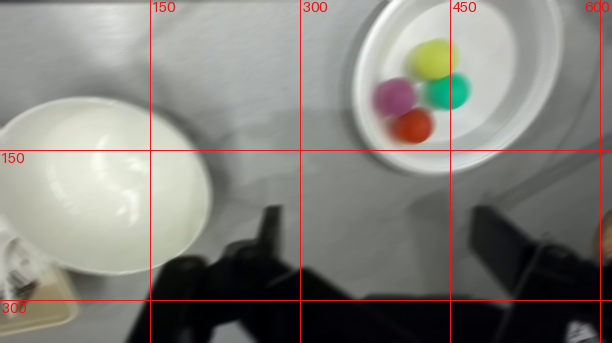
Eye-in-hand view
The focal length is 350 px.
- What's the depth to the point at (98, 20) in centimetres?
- 31.2 centimeters
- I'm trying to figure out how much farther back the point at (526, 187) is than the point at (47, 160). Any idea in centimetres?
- 13.8 centimeters
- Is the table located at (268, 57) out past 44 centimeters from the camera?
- nope
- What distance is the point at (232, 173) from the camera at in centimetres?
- 40.1 centimeters
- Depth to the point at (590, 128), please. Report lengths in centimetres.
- 44.7 centimeters
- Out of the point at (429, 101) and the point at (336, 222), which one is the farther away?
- the point at (336, 222)
